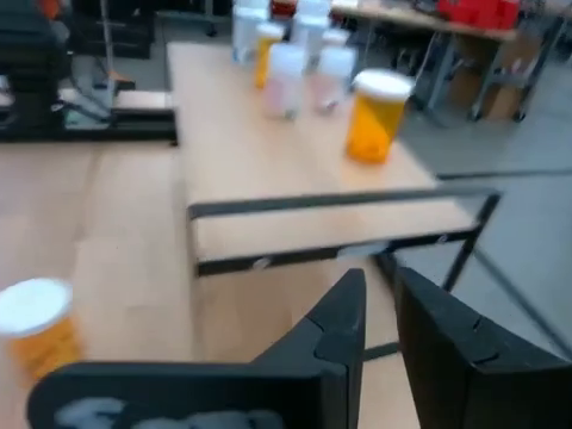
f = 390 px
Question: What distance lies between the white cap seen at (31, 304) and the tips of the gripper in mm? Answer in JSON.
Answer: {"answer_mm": 266}

